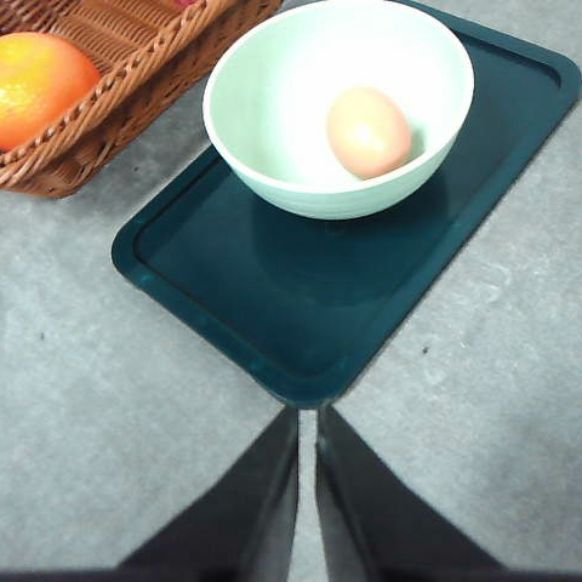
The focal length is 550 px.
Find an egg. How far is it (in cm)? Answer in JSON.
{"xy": [367, 131], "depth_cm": 28.2}
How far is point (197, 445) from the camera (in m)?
0.261
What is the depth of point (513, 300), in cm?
27.4
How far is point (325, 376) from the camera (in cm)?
26.1
